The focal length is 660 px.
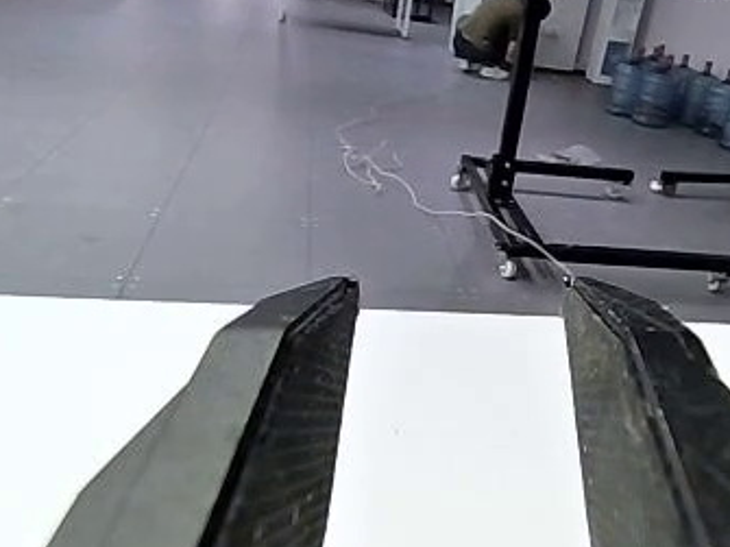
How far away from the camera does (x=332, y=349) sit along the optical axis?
0.086 m

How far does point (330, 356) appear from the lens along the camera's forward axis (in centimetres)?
8.5

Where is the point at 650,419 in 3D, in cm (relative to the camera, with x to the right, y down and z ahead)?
(2.8, 1.4, 6.2)

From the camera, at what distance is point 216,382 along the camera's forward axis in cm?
7.1

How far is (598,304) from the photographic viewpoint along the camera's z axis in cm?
8.1

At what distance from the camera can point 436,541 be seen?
334 mm

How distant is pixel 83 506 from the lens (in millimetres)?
62

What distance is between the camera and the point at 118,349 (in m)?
0.454

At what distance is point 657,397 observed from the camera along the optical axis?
6.3cm

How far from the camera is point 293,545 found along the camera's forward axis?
72 mm
